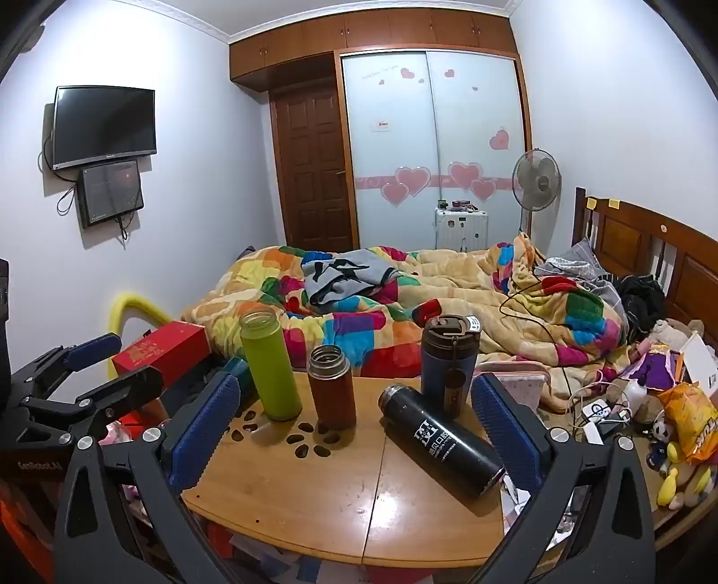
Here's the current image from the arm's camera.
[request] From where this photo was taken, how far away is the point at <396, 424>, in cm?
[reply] Approx. 35.3 cm.
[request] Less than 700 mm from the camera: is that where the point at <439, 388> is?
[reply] Yes.
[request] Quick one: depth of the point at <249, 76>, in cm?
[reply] Approx. 181.1 cm.
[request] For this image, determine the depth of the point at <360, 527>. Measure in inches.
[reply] Approx. 9.4 in.
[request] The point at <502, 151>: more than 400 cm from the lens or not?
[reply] No.
